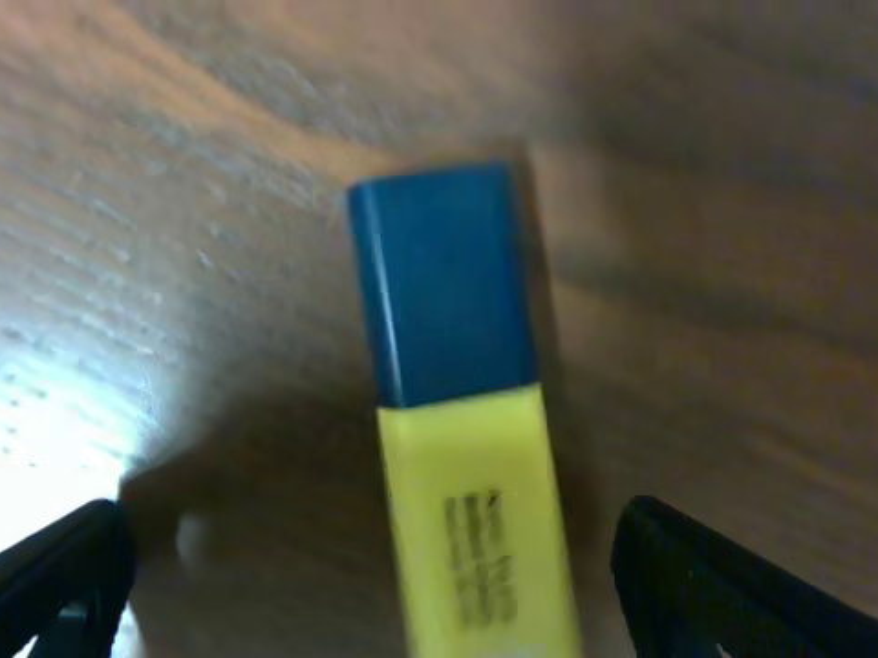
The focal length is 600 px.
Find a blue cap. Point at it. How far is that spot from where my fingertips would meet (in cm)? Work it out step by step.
Where the fingertips would meet: pixel (364, 544), depth ≈ 9.5 cm
Blue cap: pixel (449, 289), depth ≈ 8.6 cm
Ahead = object depth - fingertip depth = 8.6 - 9.5 = -0.9 cm
Right of the fingertips ≈ 1.2 cm
Down from the fingertips ≈ -4.0 cm
Total distance = sqrt(ahead^2 + right^2 + down^2) = sqrt((-0.9)^2 + 1.2^2 + (-4.0)^2) = 4.3 cm
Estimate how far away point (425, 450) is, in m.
0.085
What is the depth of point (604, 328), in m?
0.104
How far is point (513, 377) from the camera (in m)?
0.086
